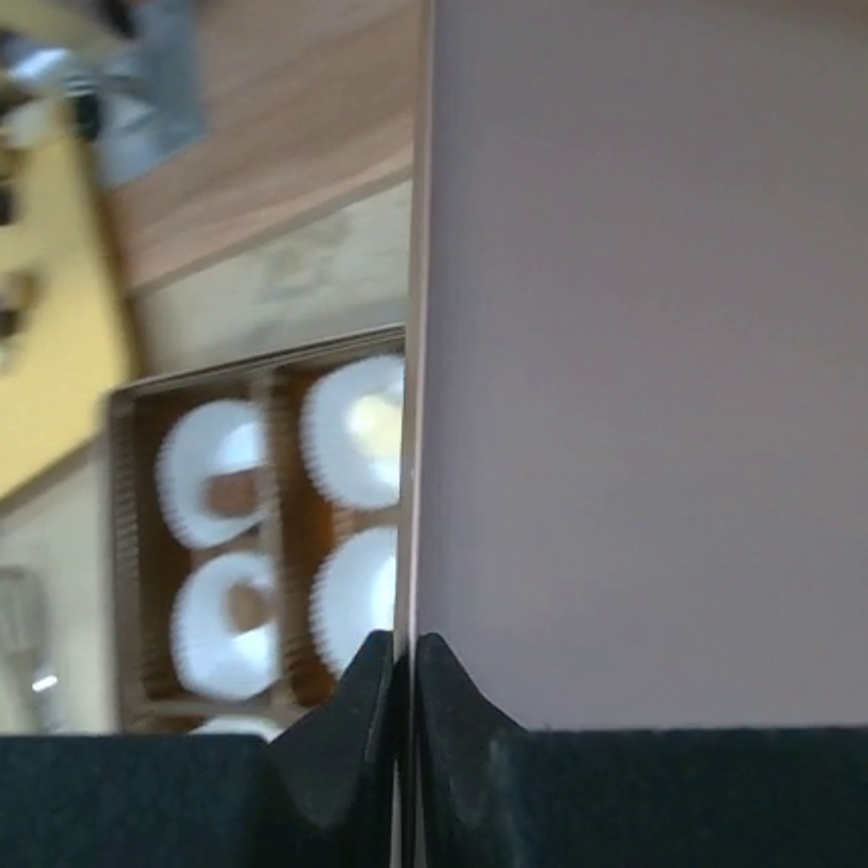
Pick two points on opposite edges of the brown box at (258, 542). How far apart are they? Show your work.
Actual size ≈ 16.3 cm
Edge pixels: (252, 358), (264, 717)
Size in pixels = √((264 − 252)² + (717 − 358)²) = 359 px
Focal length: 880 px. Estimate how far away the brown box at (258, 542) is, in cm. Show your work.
Distance from the camera = focal length × actual size / size in pixels = 880 × 16.3 / 359 = 40.0 cm
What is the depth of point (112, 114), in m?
0.484
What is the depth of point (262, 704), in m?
0.399
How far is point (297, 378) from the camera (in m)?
0.411
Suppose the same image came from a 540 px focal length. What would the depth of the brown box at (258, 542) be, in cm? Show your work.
Distance from the camera = focal length × actual size / size in pixels = 540 × 16.3 / 359 = 24.5 cm
